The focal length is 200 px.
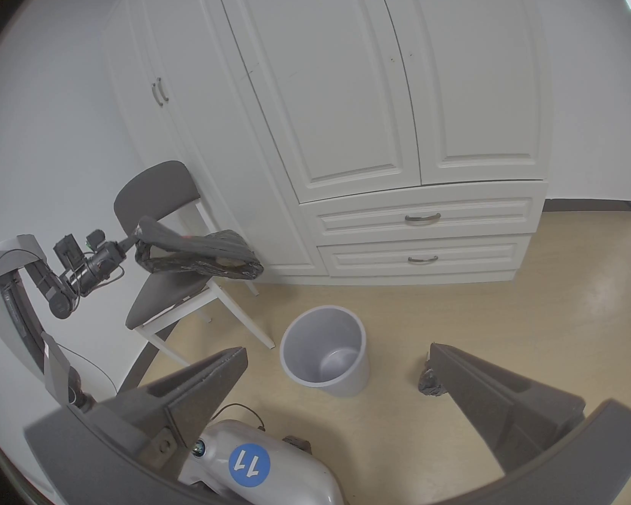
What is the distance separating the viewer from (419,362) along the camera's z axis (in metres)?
0.530

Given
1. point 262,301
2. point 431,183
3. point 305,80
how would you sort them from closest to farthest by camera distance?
point 305,80 < point 431,183 < point 262,301

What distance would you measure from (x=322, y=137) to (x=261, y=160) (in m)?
0.220

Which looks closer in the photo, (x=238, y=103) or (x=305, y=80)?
(x=305, y=80)

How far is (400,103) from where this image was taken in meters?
0.377

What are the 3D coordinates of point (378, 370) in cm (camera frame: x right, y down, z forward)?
(20.1, 38.9, 56.3)

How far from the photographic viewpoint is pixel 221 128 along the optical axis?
0.563m

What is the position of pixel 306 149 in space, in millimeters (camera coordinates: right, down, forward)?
(-31, -303, 537)

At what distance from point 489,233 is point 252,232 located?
0.909m

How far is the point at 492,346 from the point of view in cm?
45.0

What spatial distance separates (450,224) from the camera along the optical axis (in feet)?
1.707

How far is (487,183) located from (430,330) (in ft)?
1.671

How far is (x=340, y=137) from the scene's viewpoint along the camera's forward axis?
48.6 centimetres

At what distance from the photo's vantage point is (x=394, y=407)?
0.455 metres

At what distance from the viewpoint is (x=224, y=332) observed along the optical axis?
0.931m

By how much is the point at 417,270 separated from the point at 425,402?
1.520 feet

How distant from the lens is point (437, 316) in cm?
62.1

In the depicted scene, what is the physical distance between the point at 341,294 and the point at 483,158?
29.20 inches

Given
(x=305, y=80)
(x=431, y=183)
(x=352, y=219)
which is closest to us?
(x=305, y=80)

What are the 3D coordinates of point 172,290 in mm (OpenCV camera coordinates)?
(-412, 107, 495)

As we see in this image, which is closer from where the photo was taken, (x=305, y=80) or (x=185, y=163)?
(x=305, y=80)

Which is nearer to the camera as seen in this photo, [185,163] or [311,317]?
[311,317]

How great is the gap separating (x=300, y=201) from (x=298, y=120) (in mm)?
265
